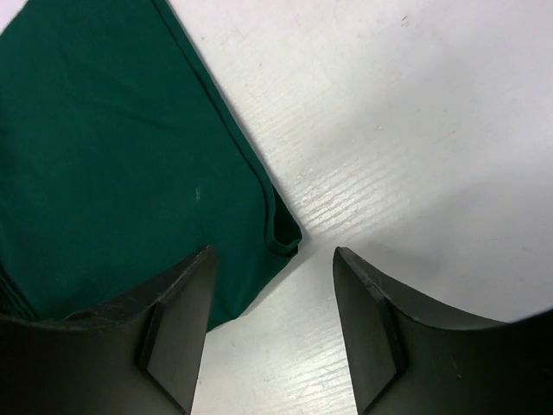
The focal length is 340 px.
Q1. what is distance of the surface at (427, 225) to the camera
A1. around 6.9 inches

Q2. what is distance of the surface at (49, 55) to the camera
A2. around 11.0 inches

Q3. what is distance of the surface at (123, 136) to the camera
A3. around 9.7 inches

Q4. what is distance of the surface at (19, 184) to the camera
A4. around 11.3 inches

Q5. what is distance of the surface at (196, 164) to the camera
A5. around 8.8 inches

